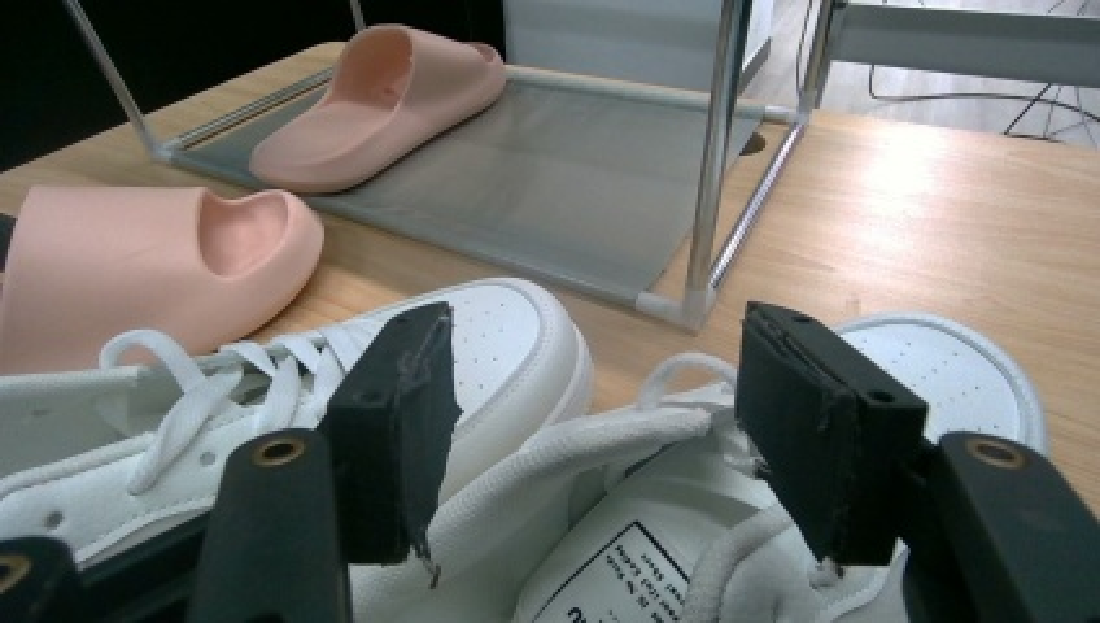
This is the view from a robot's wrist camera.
How much length does the pink slipper at (418, 81) have (inches)?

About 7.8 inches, I think.

Need the farther of the white sneaker at (112, 499) and the pink slipper at (418, 81) from the camera.

Looks like the pink slipper.

I want to know how far the pink slipper at (418, 81) is from the white sneaker at (112, 499). (Unit: inches)

The distance is about 14.9 inches.

